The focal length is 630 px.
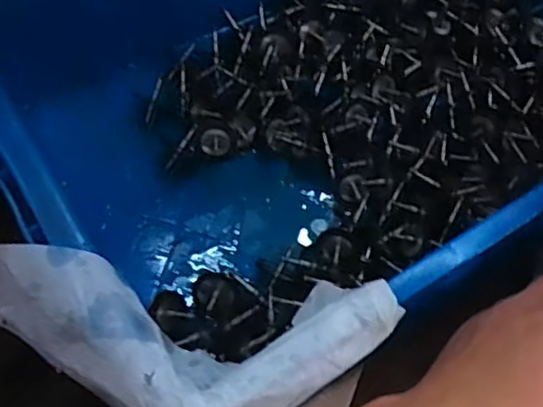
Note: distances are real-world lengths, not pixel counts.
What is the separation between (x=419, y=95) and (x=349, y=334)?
27.9 centimetres

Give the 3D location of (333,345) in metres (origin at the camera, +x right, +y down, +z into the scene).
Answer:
(0.034, 0.076, 0.332)

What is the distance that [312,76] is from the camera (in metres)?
0.56

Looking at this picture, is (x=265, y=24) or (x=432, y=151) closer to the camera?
(x=432, y=151)

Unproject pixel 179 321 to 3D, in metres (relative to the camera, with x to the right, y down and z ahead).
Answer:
(-0.062, 0.083, 0.448)

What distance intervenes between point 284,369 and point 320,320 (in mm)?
34

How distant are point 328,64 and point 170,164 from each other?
6.43 inches

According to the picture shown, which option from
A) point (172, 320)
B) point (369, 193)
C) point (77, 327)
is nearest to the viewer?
point (77, 327)

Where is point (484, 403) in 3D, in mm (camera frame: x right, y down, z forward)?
(106, 100, 296)

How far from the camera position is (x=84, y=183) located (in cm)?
51.1

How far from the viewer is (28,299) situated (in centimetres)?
37.1

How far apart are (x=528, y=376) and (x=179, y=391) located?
17.8 centimetres

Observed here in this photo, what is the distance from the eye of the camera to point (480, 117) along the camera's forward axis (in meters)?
0.53

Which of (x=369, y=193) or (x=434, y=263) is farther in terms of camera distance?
(x=369, y=193)

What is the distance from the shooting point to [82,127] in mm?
521

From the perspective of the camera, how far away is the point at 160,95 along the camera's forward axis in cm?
54.9

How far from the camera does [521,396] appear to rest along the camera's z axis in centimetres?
29.6

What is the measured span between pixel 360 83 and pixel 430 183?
117 mm

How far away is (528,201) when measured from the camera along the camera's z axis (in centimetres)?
37.6

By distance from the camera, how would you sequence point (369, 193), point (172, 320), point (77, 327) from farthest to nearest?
point (369, 193), point (172, 320), point (77, 327)

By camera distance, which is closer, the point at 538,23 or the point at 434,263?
the point at 434,263

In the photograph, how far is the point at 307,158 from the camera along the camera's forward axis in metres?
0.52

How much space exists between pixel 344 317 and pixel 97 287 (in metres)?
0.13
